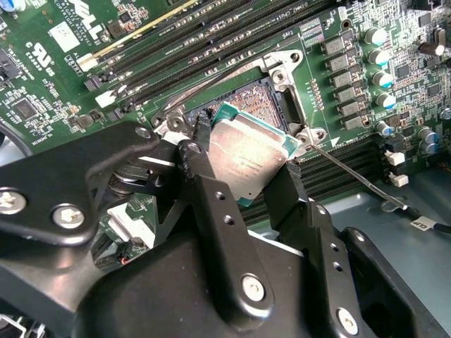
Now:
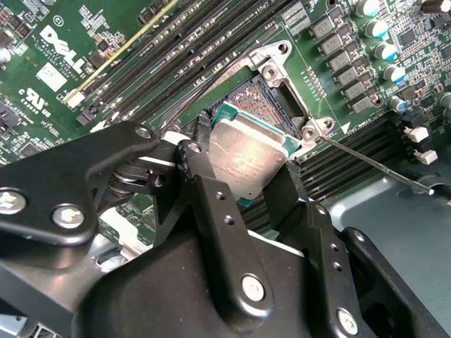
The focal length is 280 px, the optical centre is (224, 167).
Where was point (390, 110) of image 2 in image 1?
[376, 132]
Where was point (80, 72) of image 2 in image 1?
[96, 38]
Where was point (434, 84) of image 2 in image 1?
[416, 117]
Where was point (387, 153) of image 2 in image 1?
[365, 172]
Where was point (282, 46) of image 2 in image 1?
[294, 54]
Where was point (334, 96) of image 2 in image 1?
[330, 111]
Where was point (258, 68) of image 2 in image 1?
[269, 71]
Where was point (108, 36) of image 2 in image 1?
[132, 9]
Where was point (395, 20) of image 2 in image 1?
[396, 53]
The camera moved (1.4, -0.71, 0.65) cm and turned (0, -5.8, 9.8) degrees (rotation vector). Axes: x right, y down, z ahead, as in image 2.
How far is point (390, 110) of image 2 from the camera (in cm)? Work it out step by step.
Same point in image 1: (376, 132)
Lens distortion: small
Without the rotation = (376, 132) rotated by (0, 5.8, -9.8) degrees = (406, 100)
Shift in x = 406 - 390 = 16 px
Pixels from centre = 406 - 224 = 182 px
Depth = (focal length * move right - pixels from centre * move ahead) / shift = (280 * 1.4 - 182 * 0.65) / 16 = (392 - 118.3) / 16 = 273.7 / 16 = 17.1 cm
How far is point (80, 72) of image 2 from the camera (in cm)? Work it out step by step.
Same point in image 1: (96, 38)
Lens distortion: small
Without the rotation = (96, 38) rotated by (0, 5.8, -9.8) degrees = (110, 64)
Shift in x = 110 - 80 = 30 px
Pixels from centre = 110 - 224 = -114 px
Depth = (focal length * move right - pixels from centre * move ahead) / shift = (280 * 1.4 - (-114) * 0.65) / 30 = (392 - (-74.1)) / 30 = 466.1 / 30 = 15.5 cm
